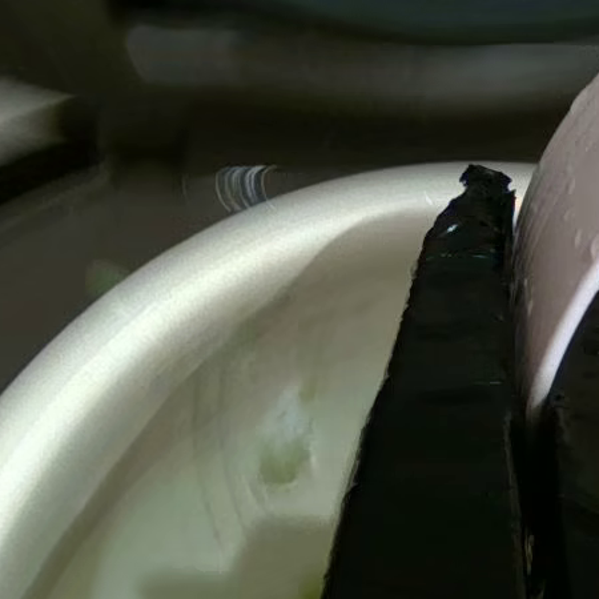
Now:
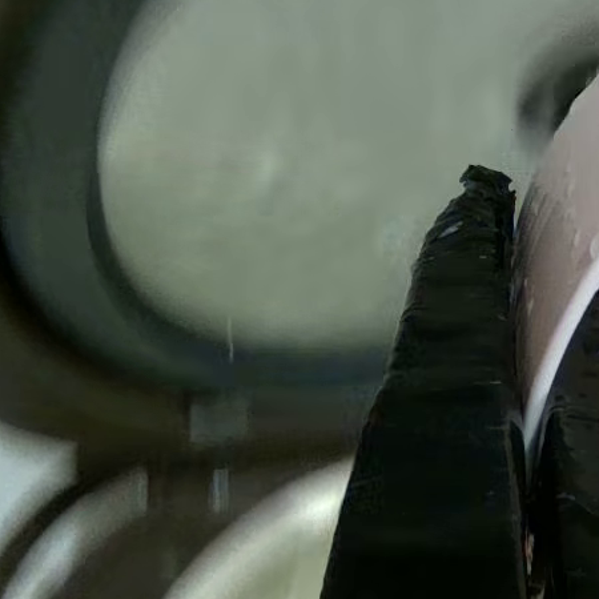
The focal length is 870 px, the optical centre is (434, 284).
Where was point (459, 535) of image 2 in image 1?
on the gripper
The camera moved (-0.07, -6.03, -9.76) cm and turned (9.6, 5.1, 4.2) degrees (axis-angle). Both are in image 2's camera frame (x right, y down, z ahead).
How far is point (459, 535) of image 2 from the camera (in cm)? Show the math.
Same point in image 1: it moves with the camera, so can't triangulate
Depth by eye ≈ 7.5 cm
